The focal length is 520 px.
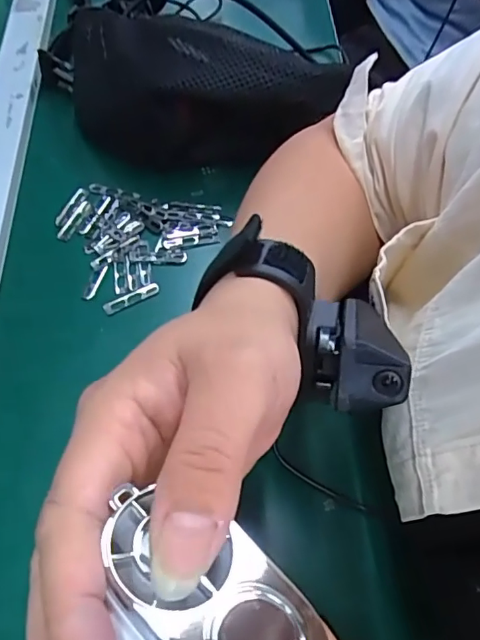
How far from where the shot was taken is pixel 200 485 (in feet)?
0.421

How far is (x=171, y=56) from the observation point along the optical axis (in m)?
0.429

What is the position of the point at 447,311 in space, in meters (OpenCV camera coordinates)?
(0.091, -0.002, 0.243)

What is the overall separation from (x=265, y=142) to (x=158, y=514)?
1.226ft

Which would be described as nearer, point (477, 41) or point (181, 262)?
point (477, 41)

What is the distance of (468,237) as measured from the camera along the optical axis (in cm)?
25.2

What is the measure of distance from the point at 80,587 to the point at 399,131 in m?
0.277

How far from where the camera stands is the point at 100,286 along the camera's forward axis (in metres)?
0.391

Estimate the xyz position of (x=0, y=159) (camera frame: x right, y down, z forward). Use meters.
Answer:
(-0.213, -0.138, 0.460)

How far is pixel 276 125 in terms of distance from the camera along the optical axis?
0.432 metres

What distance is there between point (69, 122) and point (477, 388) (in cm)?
42.3

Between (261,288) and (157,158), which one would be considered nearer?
(261,288)

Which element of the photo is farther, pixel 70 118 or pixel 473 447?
pixel 70 118

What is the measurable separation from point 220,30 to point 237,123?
4.27 inches

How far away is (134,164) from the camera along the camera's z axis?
17.90 inches

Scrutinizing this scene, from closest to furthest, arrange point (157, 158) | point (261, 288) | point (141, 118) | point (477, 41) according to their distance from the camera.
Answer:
1. point (261, 288)
2. point (477, 41)
3. point (141, 118)
4. point (157, 158)

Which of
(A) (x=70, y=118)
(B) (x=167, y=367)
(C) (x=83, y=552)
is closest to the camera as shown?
(C) (x=83, y=552)

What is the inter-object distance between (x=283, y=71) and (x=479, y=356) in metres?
0.278

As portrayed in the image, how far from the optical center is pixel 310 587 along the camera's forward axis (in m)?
0.279

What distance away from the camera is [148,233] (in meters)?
0.419

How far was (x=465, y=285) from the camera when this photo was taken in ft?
0.779

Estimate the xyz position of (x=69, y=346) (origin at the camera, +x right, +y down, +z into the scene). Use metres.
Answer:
(-0.122, 0.021, 0.360)

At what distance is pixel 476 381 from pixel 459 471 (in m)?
0.037
